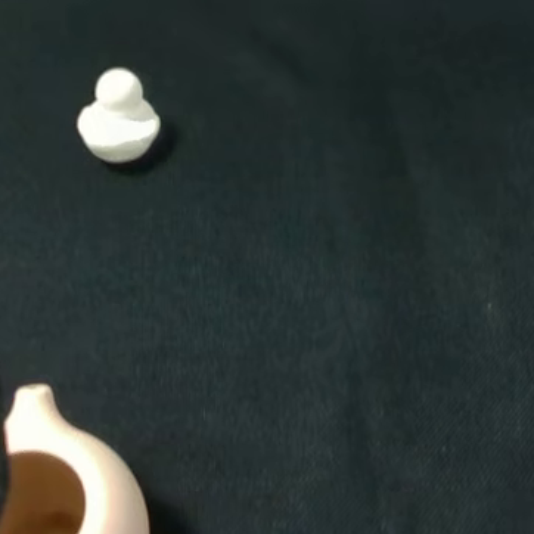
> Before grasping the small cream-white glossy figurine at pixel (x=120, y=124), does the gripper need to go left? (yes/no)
yes
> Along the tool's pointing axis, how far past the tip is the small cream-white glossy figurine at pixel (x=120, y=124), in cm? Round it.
39 centimetres
